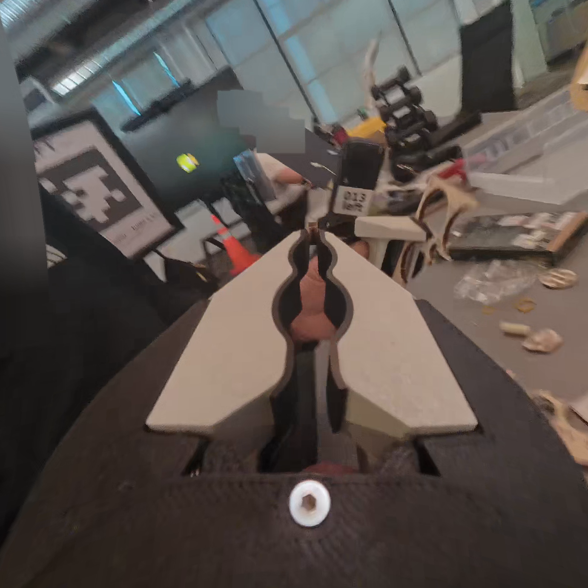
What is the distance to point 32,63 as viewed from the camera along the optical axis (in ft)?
12.418

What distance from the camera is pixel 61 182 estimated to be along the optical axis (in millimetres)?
681

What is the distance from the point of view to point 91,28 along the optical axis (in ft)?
12.807

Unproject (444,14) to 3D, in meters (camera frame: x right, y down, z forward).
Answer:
(2.011, -3.720, 4.101)

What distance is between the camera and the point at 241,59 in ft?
14.777

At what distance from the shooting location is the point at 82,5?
9.130 feet

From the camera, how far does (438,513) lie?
0.050m

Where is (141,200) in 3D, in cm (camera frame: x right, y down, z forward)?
(-33.4, -21.6, 77.0)

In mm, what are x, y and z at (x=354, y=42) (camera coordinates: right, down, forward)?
(852, -3459, 4346)

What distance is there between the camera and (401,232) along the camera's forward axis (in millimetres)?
221

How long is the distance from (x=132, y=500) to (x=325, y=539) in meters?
0.028

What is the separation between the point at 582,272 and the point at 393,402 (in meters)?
0.433

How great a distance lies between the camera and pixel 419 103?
115.8 centimetres

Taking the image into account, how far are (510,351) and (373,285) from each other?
0.319 meters

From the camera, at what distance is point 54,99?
4.032 m

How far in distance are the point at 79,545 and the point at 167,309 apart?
14.92 inches

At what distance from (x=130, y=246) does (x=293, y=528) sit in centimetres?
80.7
